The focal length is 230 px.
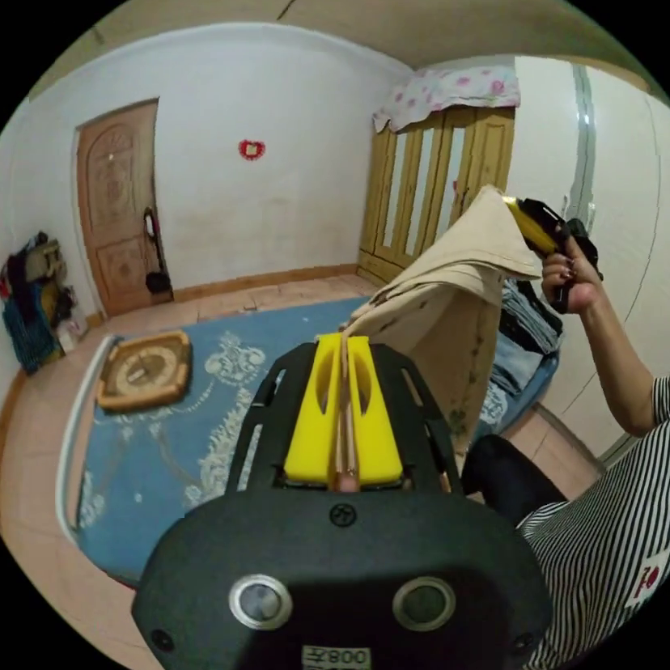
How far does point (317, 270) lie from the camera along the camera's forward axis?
314.6cm

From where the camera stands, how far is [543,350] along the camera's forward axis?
969 mm

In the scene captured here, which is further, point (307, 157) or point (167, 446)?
point (307, 157)

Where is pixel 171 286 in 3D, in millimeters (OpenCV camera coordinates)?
(-2018, -618, 2375)

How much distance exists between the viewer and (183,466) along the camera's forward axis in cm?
53.4

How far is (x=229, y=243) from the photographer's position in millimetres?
2457

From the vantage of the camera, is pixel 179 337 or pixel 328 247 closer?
pixel 179 337

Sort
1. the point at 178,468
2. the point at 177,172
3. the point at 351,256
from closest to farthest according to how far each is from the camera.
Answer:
1. the point at 178,468
2. the point at 177,172
3. the point at 351,256

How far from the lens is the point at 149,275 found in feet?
7.03

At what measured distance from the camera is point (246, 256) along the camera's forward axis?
264.0cm

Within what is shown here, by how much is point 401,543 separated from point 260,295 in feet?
9.38

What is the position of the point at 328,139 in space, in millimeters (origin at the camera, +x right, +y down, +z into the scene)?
(-108, -2379, 2184)

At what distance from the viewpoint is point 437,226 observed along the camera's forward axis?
207.0 centimetres

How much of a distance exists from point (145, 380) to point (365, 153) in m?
3.33

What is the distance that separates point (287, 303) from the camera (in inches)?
100.65

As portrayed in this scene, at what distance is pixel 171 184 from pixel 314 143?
168.7 cm

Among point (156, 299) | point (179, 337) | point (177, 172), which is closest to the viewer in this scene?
point (179, 337)

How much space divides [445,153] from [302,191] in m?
1.69

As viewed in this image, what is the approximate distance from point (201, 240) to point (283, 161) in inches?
52.06

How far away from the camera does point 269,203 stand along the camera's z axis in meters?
2.40

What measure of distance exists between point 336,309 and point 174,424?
1016mm

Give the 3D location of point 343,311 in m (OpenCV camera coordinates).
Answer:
(0.050, -0.142, 1.346)

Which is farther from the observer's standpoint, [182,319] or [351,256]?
[351,256]
